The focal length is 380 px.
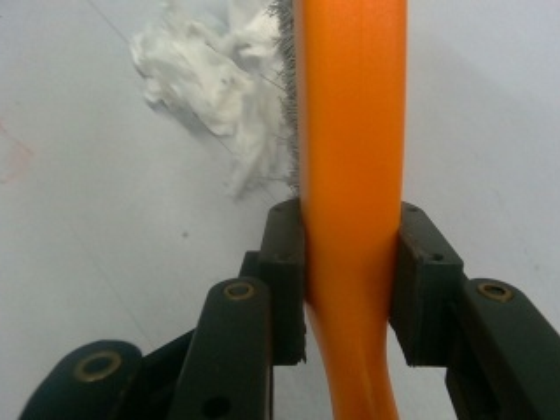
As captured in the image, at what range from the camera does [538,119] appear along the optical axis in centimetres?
19.8

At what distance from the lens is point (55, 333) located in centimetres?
19.5

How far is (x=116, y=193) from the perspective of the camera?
0.216 meters

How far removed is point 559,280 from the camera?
0.563ft

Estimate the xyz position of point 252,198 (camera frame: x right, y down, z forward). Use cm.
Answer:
(-1.4, -0.6, 20.4)

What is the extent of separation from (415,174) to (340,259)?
0.128 m

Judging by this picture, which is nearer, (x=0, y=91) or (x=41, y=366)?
(x=41, y=366)

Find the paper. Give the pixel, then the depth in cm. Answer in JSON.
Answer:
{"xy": [210, 90], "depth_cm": 22.9}

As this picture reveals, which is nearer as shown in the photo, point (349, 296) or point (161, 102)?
point (349, 296)

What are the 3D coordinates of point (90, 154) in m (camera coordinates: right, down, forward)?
(-0.108, -0.032, 0.226)

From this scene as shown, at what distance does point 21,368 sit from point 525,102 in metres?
0.295

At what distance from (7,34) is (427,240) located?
0.306 meters

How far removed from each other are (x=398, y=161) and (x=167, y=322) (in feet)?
0.488

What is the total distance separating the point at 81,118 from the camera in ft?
0.771

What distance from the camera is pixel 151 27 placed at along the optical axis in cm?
25.0

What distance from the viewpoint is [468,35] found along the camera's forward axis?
0.220 m

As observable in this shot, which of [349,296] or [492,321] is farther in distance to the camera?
[349,296]

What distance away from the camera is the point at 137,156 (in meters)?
0.221
